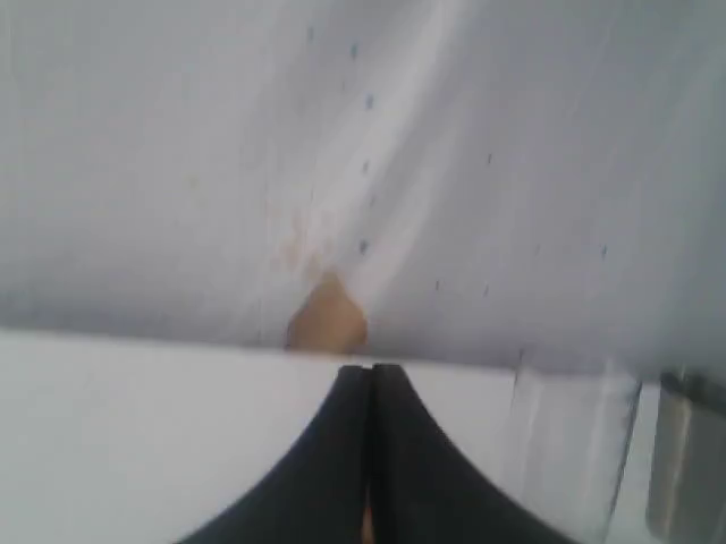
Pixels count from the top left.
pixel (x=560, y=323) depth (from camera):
79.9 cm
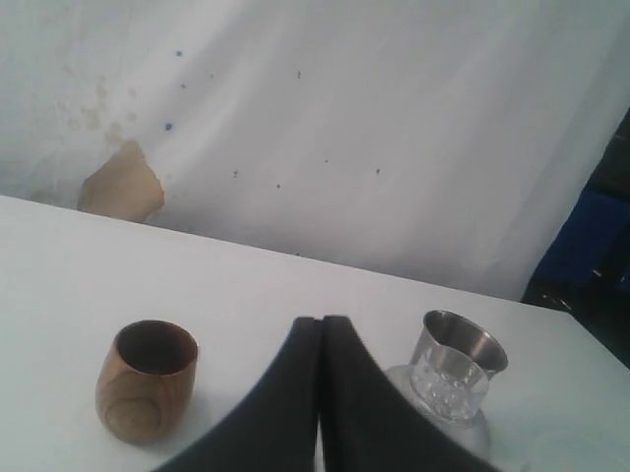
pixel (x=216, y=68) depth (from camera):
68.3 cm
